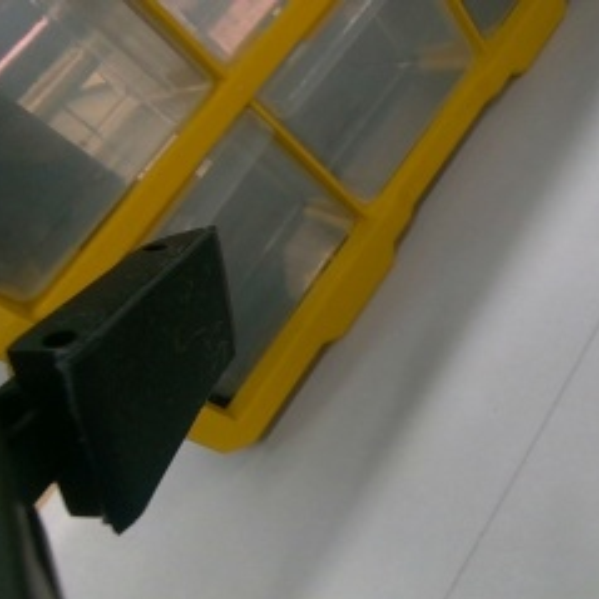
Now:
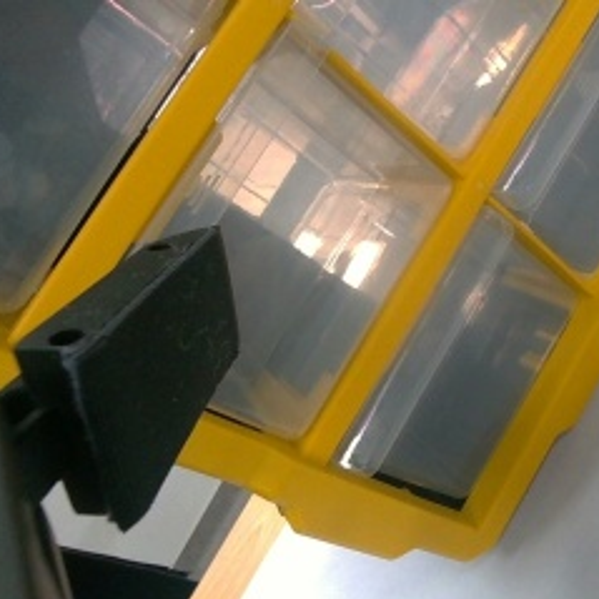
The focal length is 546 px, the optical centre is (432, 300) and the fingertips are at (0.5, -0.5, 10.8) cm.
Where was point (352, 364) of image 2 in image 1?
[95, 236]
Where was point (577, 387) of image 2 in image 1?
[345, 299]
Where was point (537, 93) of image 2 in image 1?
[306, 12]
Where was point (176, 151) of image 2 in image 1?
out of view
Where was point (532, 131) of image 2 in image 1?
[299, 48]
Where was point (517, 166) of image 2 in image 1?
[283, 77]
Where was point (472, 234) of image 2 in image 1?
[232, 132]
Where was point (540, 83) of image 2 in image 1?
[309, 2]
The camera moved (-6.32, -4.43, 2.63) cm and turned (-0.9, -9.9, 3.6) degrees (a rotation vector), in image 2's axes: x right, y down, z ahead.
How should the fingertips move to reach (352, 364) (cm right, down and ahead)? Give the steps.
Same point in image 1: (95, 236)
Lens distortion: small
Without the rotation = (95, 236) rotated by (0.9, 9.9, -3.6) degrees = (210, 250)
Parallax in x = 210 - 352 = -142 px
Pixels from centre = 210 - 432 = -222 px
Depth = (focal length × move right - pixels from centre × move ahead) / parallax = (546 × (-6.32) - (-222) × 2.63) / (-142) = (-3450.72 - (-583.86)) / (-142) = -2866.86 / (-142) = 20.2 cm
Right of the camera = (x - centre x) × depth / focal length = (352 - 432) × 20.2 / 546 = -3.0 cm
Down from the camera = (y - centre y) × depth / focal length = (364 - 300) × 20.2 / 546 = 2.4 cm
Offset = (right, down, depth) - fingertips = (-3.0, 2.4, 20.2) - (0.5, -0.5, 10.8) = (-3.5, 2.9, 9.4) cm
Between the fingers? no
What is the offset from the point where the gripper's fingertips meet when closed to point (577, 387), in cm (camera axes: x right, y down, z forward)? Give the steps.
Same point in image 1: (345, 299)
Lens distortion: small
Without the rotation = (345, 299) rotated by (0.9, 9.9, -3.6) degrees = (440, 293)
Parallax in x = 440 - 577 = -137 px
Pixels from centre = 440 - 432 = 8 px
Depth = (focal length × move right - pixels from centre × move ahead) / parallax = (546 × (-6.32) - 8 × 2.63) / (-137) = (-3450.72 - 21.04) / (-137) = -3471.76 / (-137) = 25.3 cm
Right of the camera = (x - centre x) × depth / focal length = (577 - 432) × 25.3 / 546 = 6.7 cm
Down from the camera = (y - centre y) × depth / focal length = (387 - 300) × 25.3 / 546 = 4.0 cm
Offset = (right, down, depth) - fingertips = (6.7, 4.0, 25.3) - (0.5, -0.5, 10.8) = (6.2, 4.5, 14.5) cm
Between the fingers? no
